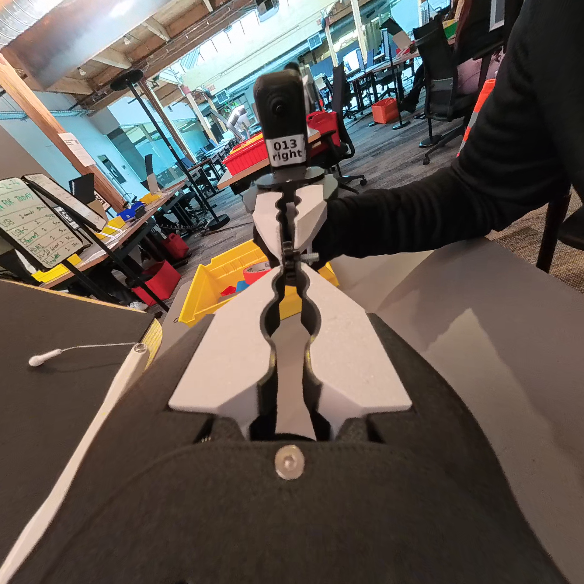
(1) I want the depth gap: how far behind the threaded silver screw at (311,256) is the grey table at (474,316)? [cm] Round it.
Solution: ~17 cm.
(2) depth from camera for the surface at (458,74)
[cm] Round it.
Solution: ~197 cm.
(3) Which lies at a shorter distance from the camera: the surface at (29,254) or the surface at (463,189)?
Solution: The surface at (463,189).
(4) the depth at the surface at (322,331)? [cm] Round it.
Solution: ~9 cm.
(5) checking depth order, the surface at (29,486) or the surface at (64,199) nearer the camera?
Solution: The surface at (29,486).
